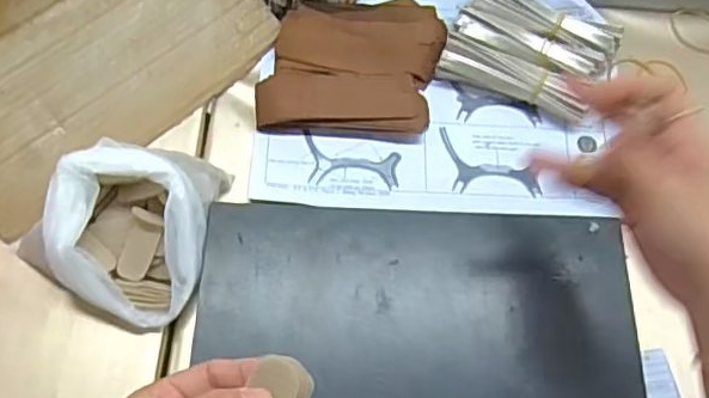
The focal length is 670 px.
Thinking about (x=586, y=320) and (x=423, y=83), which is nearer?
(x=586, y=320)

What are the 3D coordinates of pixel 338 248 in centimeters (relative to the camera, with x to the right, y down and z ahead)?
(-1.1, 3.5, 47.3)

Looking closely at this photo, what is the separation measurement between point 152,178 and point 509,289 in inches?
10.15

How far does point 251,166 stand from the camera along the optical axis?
0.521 meters

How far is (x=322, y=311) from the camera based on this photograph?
45.3cm

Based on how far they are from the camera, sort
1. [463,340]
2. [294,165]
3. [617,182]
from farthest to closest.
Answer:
1. [294,165]
2. [463,340]
3. [617,182]

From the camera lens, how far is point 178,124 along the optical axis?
1.749ft

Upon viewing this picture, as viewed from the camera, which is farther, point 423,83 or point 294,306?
point 423,83

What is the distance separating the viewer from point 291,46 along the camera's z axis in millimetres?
560

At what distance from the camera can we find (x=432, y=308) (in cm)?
45.9

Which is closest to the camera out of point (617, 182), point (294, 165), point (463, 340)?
point (617, 182)

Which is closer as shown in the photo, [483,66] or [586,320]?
[586,320]

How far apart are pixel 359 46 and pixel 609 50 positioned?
20.5cm

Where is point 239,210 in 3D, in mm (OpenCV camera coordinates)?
(-84, 9, 488)

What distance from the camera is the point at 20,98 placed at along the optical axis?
0.486 meters

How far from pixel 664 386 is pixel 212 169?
357 millimetres

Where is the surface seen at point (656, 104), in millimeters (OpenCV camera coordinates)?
(170, -53, 384)

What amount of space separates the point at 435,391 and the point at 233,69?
0.306 m

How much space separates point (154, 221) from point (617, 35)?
0.400m

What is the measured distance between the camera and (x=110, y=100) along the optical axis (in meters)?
0.511

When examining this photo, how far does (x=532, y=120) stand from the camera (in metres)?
0.556

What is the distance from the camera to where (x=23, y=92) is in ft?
1.598

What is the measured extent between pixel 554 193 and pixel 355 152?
157 mm
